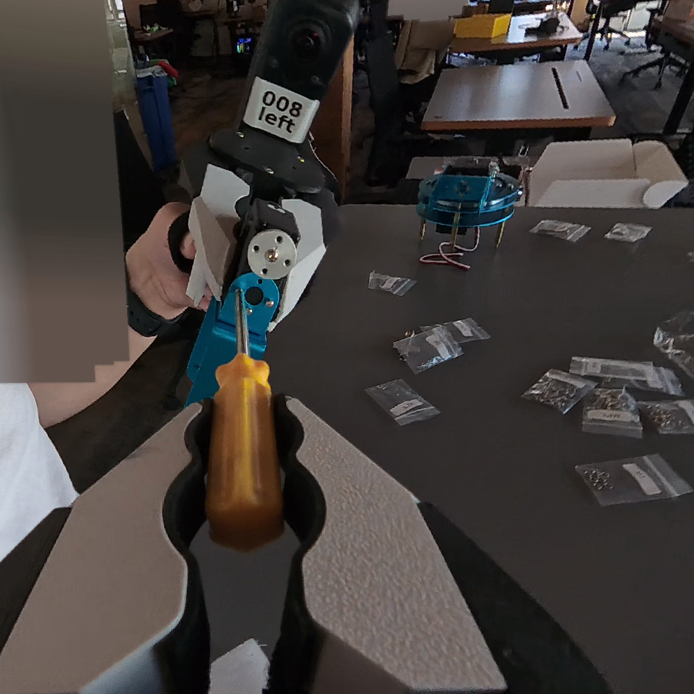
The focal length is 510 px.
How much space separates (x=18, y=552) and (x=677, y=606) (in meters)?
0.381

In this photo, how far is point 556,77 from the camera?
3.246m

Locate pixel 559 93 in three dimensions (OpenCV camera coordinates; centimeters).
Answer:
(93.2, -112.4, 291.7)

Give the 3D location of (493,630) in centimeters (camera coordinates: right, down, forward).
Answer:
(2.0, 4.0, 7.0)

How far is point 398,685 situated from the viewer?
5.9 cm

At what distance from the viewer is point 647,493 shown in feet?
1.322

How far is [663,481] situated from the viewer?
41.4 centimetres

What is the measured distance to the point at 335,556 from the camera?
0.260 feet

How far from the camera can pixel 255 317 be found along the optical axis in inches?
9.10

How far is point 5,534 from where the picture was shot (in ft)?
0.774

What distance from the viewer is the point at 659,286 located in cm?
67.0

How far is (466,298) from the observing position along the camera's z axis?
0.650 m

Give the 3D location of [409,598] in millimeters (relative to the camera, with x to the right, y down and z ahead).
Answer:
(9, 38, 73)
